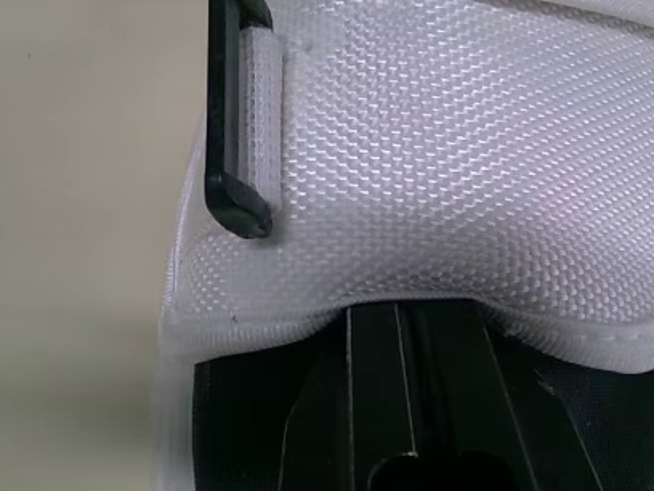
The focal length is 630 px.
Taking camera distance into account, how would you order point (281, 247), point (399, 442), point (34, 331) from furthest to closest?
point (34, 331)
point (281, 247)
point (399, 442)

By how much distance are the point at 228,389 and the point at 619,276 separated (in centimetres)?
5.6

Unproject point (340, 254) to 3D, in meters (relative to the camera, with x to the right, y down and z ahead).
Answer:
(0.002, 0.001, 0.079)

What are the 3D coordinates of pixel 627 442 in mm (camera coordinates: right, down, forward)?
(43, 28, 88)

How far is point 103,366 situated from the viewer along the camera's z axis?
127 mm

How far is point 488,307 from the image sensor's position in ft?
0.253

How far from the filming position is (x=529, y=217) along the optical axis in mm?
80

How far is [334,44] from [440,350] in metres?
0.045

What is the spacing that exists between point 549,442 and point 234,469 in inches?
1.84

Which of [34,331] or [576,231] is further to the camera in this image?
[34,331]

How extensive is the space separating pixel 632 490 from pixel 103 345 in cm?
9.9

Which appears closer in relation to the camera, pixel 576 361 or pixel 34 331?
pixel 576 361

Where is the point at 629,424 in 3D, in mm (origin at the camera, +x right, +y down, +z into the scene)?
(44, 26, 88)

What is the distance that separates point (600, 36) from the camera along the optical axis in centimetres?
9.5

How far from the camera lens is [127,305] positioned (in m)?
0.132

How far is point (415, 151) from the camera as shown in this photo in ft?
0.265

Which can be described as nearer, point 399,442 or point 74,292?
point 399,442

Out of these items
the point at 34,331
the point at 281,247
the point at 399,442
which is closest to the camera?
the point at 399,442

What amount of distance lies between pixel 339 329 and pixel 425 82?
3.5 cm

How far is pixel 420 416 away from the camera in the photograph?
0.064 metres

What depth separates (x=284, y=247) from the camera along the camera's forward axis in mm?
81

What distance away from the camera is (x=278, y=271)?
0.082 meters

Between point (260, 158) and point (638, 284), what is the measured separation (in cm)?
5.4
